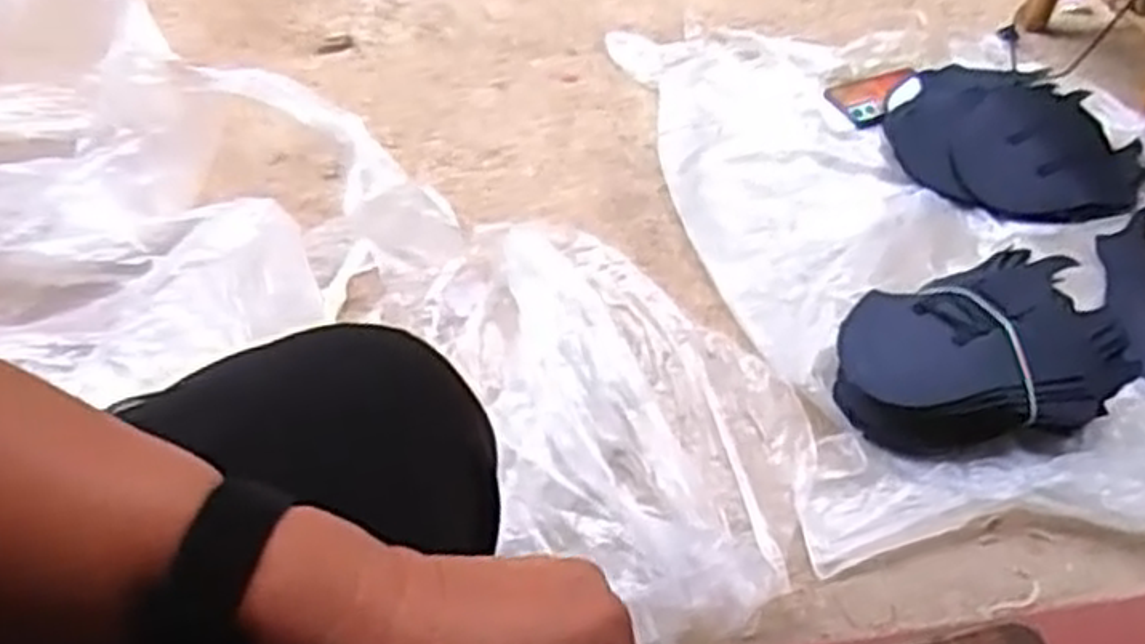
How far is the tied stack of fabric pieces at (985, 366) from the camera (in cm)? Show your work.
Edge pixels: (835, 405), (1112, 319)
Physical size ~ 28.5 cm
Size in the image = sqrt((1112 - 835)**2 + (405 - 319)**2) = 290 px
Focal length ~ 1100 px
Distance from the camera = focal length * physical size / size in the image = 1100 * 28.5 / 290 = 108.1 cm
